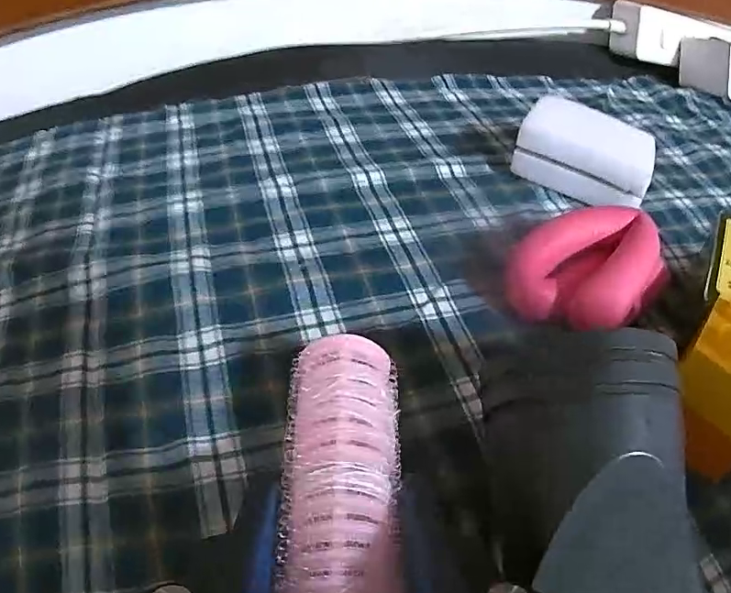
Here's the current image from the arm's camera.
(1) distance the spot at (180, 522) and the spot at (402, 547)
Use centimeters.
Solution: 6.1 centimeters
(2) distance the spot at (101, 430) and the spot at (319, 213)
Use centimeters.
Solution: 11.7 centimeters
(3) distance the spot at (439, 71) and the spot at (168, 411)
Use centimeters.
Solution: 26.8 centimeters
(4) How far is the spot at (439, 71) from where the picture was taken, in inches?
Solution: 12.9 inches
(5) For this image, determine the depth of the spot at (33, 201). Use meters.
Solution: 0.220 meters
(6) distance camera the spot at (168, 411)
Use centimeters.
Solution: 15.0 centimeters
